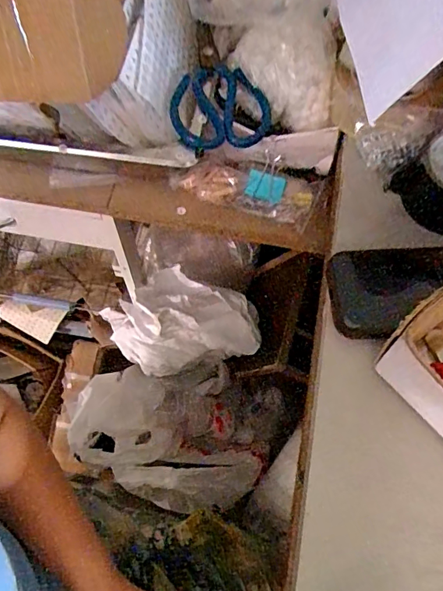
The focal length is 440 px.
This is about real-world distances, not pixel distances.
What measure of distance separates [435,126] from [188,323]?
41.4 centimetres

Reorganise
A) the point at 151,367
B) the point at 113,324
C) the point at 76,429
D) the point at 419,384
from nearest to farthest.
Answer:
the point at 419,384
the point at 76,429
the point at 151,367
the point at 113,324

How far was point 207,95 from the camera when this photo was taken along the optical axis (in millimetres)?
543

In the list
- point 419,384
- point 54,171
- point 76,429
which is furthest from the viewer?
point 76,429

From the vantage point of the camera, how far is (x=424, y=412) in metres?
0.334

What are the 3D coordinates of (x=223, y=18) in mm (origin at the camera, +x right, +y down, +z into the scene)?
(1, -310, 554)

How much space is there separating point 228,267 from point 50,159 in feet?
1.331

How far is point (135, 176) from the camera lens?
0.560m

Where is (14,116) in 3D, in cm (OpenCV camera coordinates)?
(-23.3, -19.6, 51.5)

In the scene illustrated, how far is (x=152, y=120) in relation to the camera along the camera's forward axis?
0.516 m

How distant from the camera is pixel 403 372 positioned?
336mm

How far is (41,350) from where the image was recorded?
1047mm

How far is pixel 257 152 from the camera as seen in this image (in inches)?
20.50

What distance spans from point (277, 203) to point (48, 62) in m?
0.301

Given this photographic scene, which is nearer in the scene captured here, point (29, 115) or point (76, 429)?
point (29, 115)

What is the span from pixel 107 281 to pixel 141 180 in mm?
513

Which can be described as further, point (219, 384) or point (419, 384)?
point (219, 384)

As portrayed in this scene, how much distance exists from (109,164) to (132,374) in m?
0.363

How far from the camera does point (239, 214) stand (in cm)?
53.8

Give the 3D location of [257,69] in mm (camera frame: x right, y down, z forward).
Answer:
(37, -240, 522)

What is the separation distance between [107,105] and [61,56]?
0.312 feet

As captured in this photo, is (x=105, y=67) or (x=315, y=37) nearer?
(x=315, y=37)

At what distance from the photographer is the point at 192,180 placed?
546mm
